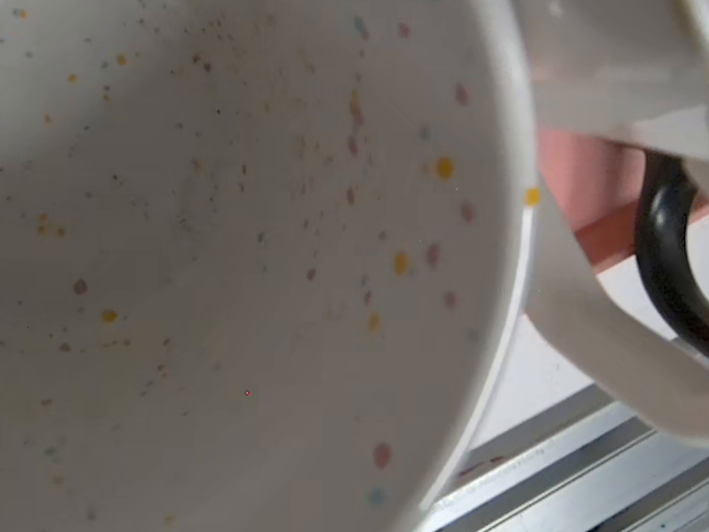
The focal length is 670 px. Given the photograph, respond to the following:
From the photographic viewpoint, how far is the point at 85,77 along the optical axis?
123 mm

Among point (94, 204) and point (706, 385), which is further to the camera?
point (94, 204)

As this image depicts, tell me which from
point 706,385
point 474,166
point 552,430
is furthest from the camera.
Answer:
point 552,430

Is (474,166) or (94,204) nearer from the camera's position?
(474,166)

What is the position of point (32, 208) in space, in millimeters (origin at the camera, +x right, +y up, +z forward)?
(-64, 11, 125)

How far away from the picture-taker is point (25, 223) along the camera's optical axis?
12.5cm

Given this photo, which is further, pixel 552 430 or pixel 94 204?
pixel 552 430

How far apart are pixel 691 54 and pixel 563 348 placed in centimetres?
6.5

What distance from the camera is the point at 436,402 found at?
7.7 centimetres

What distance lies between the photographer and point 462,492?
210 millimetres

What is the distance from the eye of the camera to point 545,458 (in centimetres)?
22.0

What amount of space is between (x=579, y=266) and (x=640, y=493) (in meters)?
0.151

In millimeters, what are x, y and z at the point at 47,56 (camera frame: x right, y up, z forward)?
(-59, 37, 119)

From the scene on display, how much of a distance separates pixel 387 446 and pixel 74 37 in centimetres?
9.2

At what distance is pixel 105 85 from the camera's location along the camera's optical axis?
125 mm

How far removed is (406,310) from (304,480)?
0.075 feet

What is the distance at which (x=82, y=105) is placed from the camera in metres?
0.124

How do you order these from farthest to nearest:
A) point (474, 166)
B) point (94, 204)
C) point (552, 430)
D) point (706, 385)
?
point (552, 430) > point (94, 204) > point (706, 385) > point (474, 166)

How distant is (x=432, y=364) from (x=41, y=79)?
9.1 cm

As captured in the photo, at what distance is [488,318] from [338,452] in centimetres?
2.4

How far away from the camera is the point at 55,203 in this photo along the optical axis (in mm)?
127

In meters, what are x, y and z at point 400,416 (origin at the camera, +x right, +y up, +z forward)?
(0.005, -0.016, 0.080)

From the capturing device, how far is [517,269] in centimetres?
7.4
